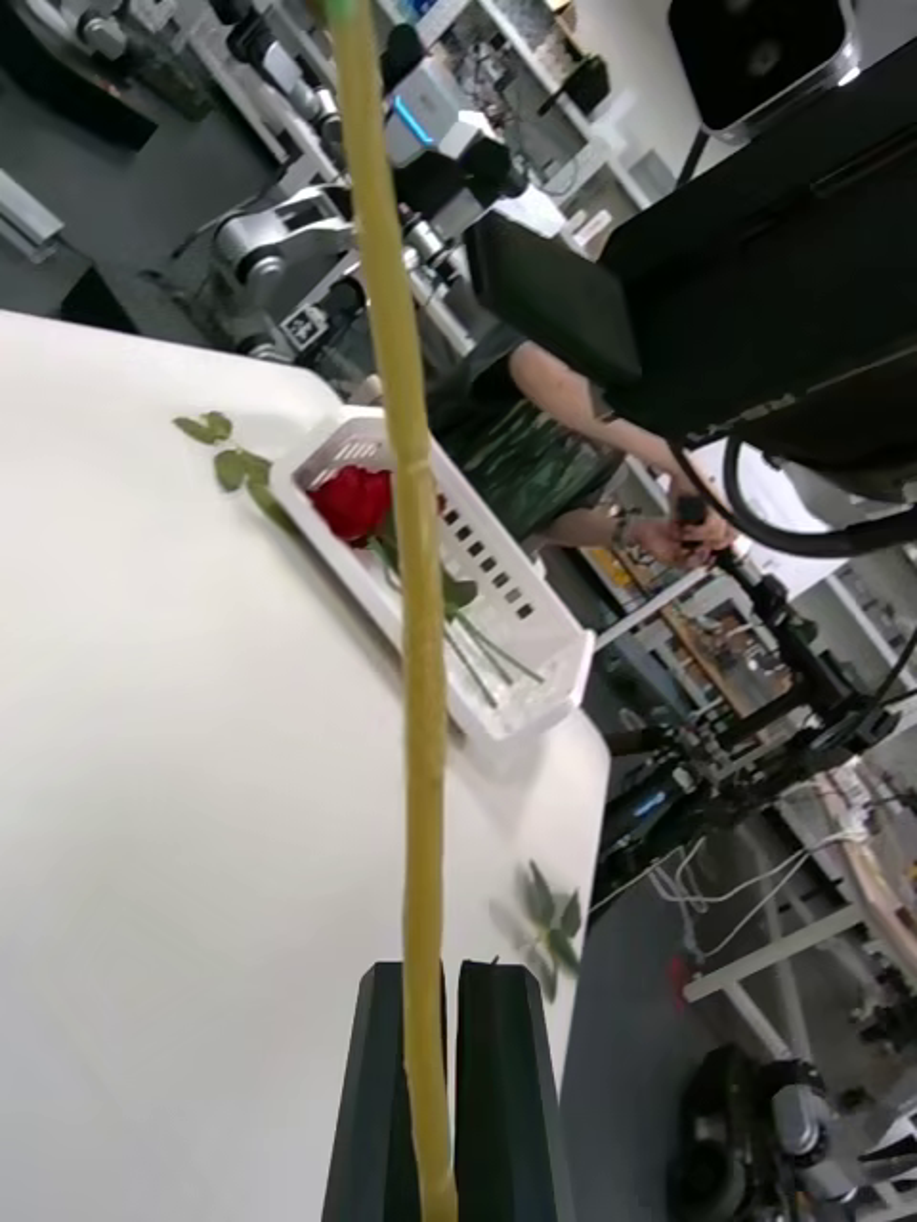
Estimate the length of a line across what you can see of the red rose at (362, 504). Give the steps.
Real size ~ 6.8 cm
Endpoints: (337, 471), (380, 527)
Size in the image = sqrt((380 - 337)**2 + (527 - 471)**2) = 71 px
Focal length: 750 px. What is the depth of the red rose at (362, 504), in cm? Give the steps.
Depth = focal length * real size / size in the image = 750 * 6.8 / 71 = 71.8 cm
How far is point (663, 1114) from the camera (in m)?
2.000
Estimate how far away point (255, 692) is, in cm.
53.7
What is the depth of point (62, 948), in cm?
32.3
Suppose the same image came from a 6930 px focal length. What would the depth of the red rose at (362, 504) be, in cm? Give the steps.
Depth = focal length * real size / size in the image = 6930 * 6.8 / 71 = 663.7 cm
